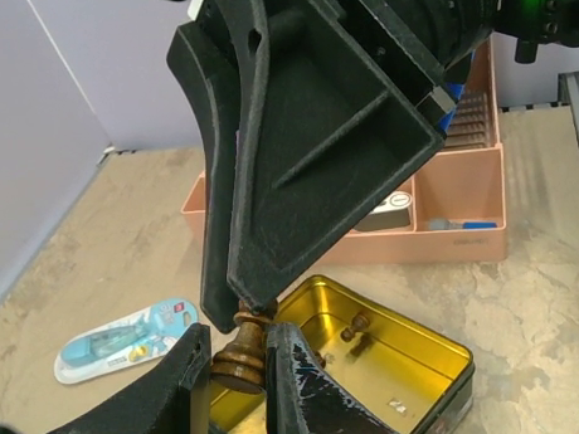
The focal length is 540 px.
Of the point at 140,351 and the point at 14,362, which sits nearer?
the point at 140,351

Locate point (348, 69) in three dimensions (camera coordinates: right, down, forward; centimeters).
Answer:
(1.8, -4.6, 17.4)

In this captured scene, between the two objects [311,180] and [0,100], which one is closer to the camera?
[311,180]

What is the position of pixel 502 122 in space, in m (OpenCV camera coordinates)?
(0.269, -0.119, 0.695)

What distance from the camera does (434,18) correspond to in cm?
21.4

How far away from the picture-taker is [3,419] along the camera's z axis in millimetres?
548

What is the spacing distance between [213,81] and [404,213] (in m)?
0.376

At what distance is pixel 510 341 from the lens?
1.507 feet

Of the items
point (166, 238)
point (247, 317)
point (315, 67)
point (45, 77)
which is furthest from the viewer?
point (45, 77)

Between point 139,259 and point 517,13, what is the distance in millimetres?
547

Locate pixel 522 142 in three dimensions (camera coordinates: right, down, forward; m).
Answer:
(0.278, -0.088, 0.654)

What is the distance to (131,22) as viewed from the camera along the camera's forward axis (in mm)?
820

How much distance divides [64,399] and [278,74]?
1.629 feet

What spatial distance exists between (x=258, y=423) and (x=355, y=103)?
35.7 centimetres

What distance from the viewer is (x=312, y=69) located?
179 mm

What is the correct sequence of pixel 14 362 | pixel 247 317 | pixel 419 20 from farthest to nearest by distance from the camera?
pixel 14 362 > pixel 419 20 > pixel 247 317

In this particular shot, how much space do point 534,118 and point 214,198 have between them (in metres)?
0.613

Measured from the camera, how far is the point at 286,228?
15.3 centimetres

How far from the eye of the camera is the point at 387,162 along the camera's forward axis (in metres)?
0.174

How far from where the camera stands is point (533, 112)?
2.273 feet

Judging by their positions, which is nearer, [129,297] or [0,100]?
[129,297]

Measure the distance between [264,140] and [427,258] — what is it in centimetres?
41.9

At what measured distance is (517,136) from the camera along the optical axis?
668 millimetres
